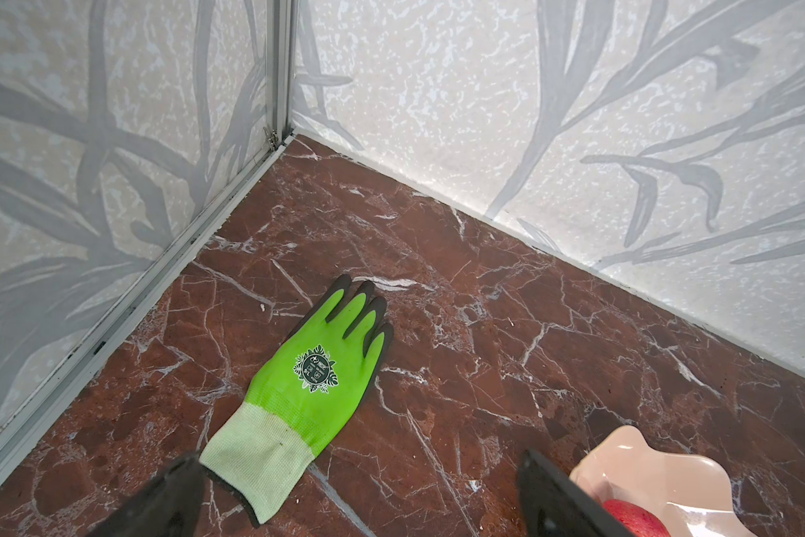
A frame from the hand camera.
Query: Facing the camera, which way do I nudge the green glove at (308,387) so it gets nearer the red fruit at (636,519), my right or left?
Options: right | left
Result: left
Query: To move the green glove at (308,387) onto the spot of the red fruit at (636,519) by the shortest path, which way does it go in the image, right or left?
Options: right | left
Result: right
Query: A scan reads the image's pixels row by row starting from the bottom. Which does it reach first, the green glove at (308,387) or the red fruit at (636,519)?
Options: the red fruit | the green glove
Result: the red fruit
